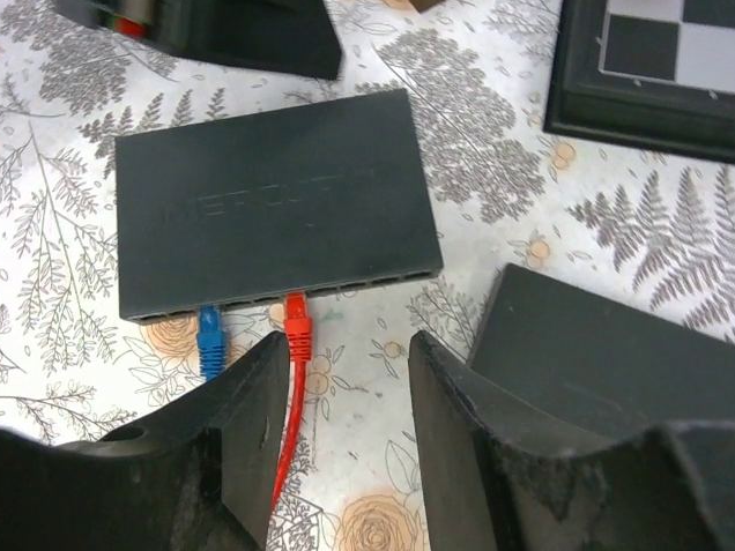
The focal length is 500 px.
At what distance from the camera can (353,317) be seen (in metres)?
0.258

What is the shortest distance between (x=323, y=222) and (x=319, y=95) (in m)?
0.093

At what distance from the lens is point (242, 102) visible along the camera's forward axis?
0.293 metres

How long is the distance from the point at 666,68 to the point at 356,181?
162mm

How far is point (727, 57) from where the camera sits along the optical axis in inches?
9.83

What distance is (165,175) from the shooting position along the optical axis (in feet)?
0.836

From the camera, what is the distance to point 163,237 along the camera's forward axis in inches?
9.73

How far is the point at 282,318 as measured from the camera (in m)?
0.259

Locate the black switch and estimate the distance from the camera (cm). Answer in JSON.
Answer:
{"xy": [272, 206], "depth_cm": 24.9}

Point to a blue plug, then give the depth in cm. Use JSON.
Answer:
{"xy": [209, 342], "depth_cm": 24.0}

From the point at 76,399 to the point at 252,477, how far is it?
204 millimetres

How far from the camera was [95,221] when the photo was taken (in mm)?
276

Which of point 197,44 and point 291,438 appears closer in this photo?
point 197,44

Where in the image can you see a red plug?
(296, 330)

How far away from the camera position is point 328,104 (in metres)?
0.263

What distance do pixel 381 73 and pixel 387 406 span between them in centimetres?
19.0

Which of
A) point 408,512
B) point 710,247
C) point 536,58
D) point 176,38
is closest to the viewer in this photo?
point 176,38

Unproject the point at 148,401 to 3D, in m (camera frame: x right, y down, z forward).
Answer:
(-0.112, 0.064, 0.250)

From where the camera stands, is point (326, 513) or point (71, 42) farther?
point (71, 42)

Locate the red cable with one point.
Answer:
[297,393]

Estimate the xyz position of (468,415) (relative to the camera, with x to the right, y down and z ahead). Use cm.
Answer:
(1.7, 2.3, 8.4)
